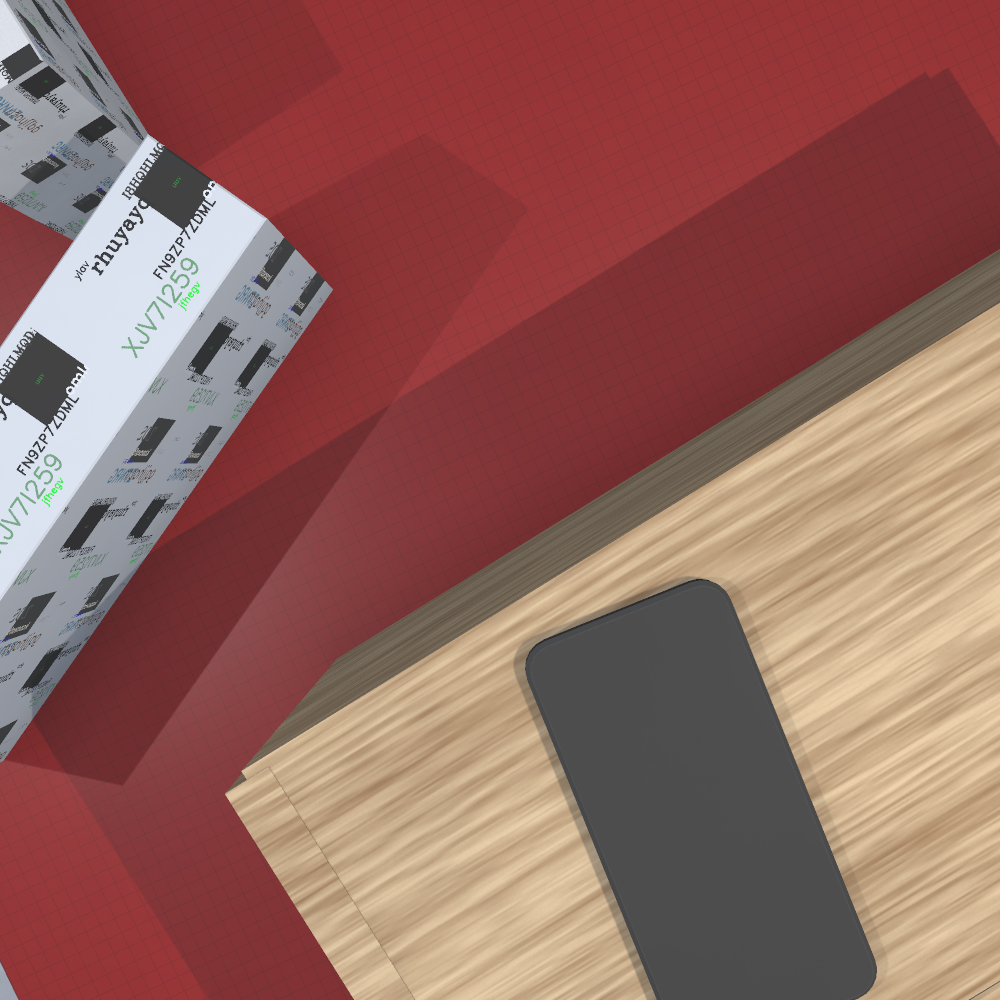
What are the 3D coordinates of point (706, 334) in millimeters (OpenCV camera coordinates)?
(108, -87, 654)

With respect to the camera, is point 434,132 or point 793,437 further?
point 434,132

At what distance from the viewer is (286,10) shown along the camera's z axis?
649 millimetres

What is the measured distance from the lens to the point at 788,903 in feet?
1.33

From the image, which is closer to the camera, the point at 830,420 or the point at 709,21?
the point at 830,420

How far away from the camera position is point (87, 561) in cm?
55.1

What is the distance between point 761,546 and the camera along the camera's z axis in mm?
411

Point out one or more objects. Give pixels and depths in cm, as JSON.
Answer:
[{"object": "phone", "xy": [698, 804], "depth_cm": 40.5}]

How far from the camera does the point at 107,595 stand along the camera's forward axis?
0.63m

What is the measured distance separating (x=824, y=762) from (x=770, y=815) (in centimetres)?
2.6

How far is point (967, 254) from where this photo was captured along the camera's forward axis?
2.141ft

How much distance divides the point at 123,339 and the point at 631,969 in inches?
11.39

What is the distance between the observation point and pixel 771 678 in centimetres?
41.3

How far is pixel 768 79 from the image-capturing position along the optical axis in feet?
2.13

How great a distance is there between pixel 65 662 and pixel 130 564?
6.3 centimetres

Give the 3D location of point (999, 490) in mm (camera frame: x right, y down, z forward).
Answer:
(165, -3, 411)

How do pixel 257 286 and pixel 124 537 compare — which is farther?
pixel 124 537

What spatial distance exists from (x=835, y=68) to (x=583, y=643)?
1.297 ft
